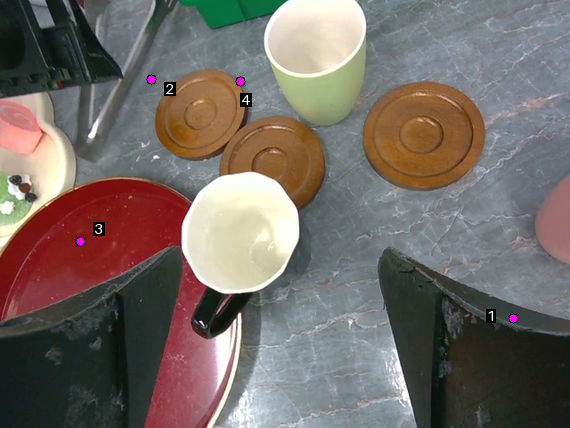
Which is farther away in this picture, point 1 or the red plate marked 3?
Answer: the red plate marked 3
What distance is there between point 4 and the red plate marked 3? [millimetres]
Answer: 257 mm
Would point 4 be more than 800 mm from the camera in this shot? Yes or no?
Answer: no
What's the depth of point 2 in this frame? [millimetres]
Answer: 432 mm
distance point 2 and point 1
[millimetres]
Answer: 458 mm
